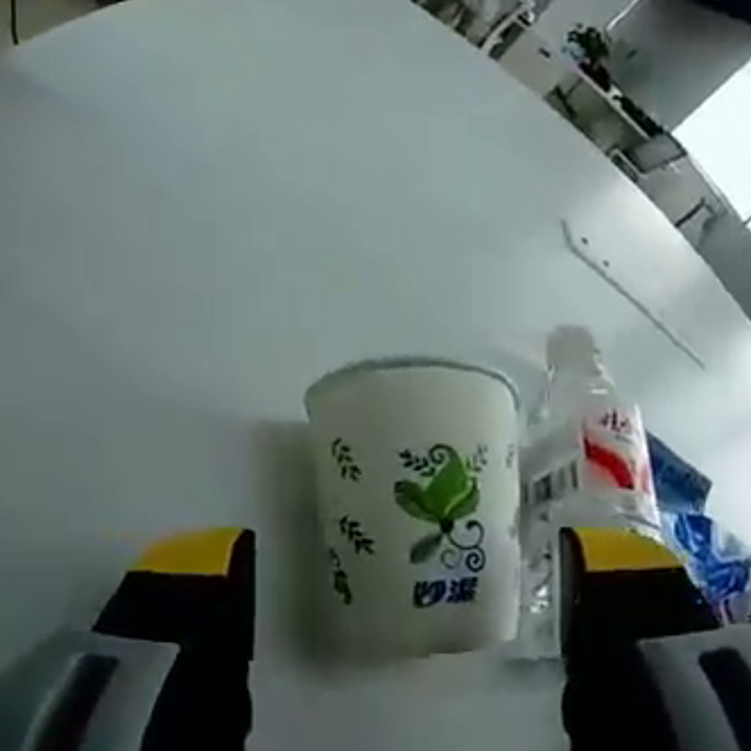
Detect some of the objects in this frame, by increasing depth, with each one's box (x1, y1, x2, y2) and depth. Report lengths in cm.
white paper cup: [305, 357, 520, 658], 11.6 cm
clear plastic bottle: [518, 326, 663, 658], 18.7 cm

